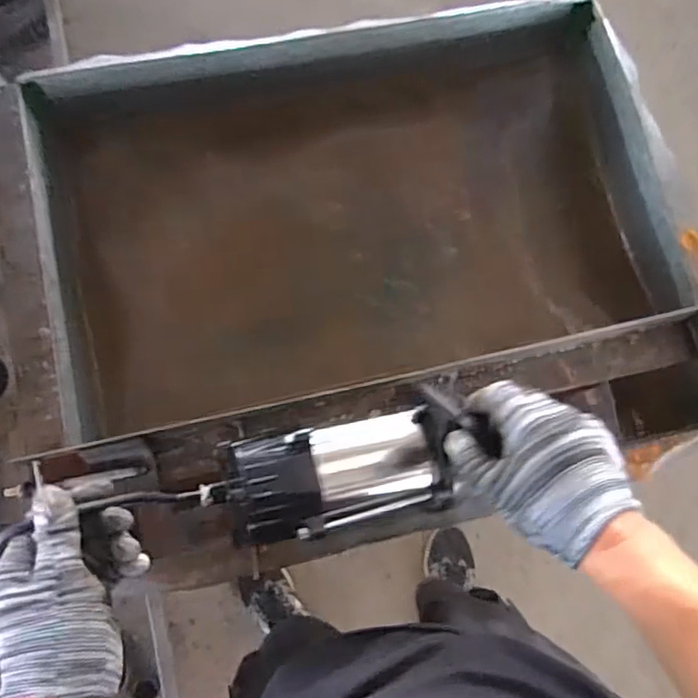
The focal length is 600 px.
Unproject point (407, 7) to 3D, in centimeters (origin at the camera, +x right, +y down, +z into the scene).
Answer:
(16.2, -91.7, 165.8)

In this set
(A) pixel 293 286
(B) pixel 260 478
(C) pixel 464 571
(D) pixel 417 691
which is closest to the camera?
(D) pixel 417 691

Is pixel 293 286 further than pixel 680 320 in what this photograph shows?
Yes

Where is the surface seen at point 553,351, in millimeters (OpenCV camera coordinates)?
(223, 4, 639)

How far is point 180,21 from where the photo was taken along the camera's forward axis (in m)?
1.640

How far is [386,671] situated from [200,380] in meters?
0.479

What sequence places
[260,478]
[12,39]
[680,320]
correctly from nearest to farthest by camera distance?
[260,478] < [680,320] < [12,39]

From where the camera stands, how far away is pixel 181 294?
2.659ft

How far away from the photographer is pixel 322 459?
0.474m

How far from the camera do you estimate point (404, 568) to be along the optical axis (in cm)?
128.4

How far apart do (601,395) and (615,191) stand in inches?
10.47

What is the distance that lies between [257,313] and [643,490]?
0.975m

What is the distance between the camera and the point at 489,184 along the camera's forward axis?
84.7cm

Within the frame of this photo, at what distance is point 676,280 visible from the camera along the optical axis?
0.685 metres

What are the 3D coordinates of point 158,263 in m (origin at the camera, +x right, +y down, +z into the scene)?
(-0.247, -0.110, 0.804)

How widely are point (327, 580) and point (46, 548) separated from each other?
953 millimetres

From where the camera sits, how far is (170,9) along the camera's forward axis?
162.3 centimetres

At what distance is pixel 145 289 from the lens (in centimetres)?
79.3

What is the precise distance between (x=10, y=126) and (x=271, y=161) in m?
0.304

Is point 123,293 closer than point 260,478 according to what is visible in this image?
No

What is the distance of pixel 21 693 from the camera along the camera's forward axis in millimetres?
342

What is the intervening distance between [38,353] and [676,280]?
703 millimetres
